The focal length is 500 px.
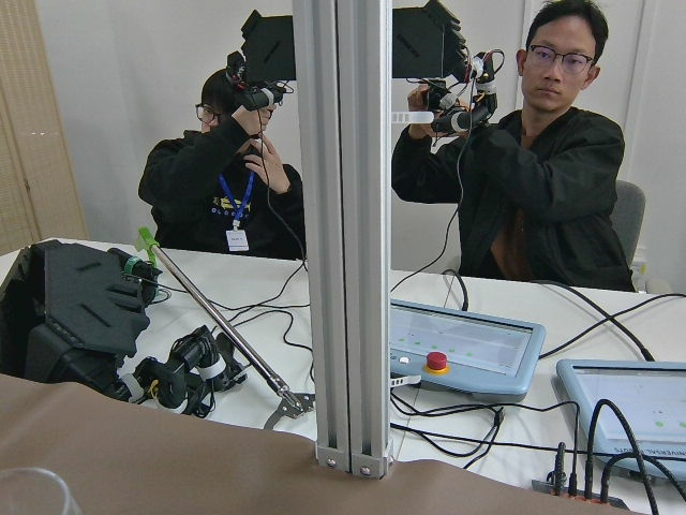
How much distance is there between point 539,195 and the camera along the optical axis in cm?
118.6

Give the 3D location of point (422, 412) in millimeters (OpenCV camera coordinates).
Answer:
(109, 217, 687)

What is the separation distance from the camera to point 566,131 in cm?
126.2

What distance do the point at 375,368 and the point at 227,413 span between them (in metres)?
0.369

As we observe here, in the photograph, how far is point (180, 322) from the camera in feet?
3.161

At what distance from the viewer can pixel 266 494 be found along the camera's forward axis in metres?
0.434

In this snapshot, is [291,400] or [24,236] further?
[24,236]

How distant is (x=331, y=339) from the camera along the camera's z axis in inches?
16.26

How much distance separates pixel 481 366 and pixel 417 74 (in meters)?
0.535

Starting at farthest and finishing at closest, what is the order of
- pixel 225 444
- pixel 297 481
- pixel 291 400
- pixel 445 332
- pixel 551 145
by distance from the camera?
pixel 551 145, pixel 445 332, pixel 291 400, pixel 225 444, pixel 297 481

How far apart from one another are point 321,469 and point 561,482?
26.0cm

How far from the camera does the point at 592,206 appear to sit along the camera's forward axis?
3.989ft

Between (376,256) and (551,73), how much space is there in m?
1.066

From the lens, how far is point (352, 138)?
34.7 centimetres

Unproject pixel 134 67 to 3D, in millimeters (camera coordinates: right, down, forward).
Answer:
(-1087, -979, 2568)

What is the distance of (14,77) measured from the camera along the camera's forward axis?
1960 mm

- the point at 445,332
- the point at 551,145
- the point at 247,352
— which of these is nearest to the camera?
the point at 247,352

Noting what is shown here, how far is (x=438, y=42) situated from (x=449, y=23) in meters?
0.038

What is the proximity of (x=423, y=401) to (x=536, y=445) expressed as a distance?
0.515ft

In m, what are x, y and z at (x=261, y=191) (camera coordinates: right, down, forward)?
(-0.247, -0.191, 1.470)

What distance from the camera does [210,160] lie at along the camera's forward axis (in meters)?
1.265

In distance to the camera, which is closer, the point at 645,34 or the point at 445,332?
the point at 445,332

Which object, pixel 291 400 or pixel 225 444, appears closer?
pixel 225 444
